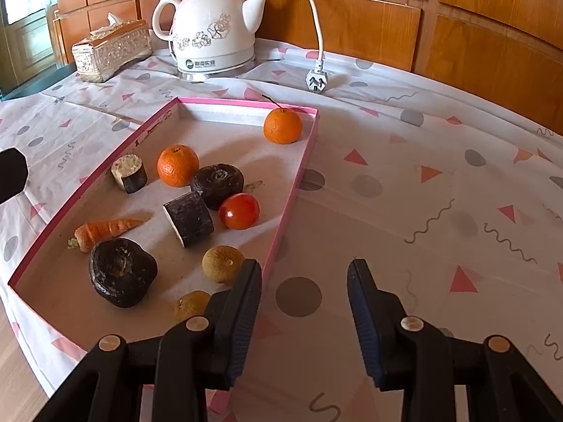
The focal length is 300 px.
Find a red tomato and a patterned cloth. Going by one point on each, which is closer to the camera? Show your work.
Red tomato: pixel (239, 211), depth ≈ 21.7 cm
Patterned cloth: pixel (480, 218), depth ≈ 26.2 cm
Depths: 21.7 < 26.2
Answer: red tomato
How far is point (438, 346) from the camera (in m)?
0.065
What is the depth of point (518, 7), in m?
0.306
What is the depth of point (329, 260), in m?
0.217
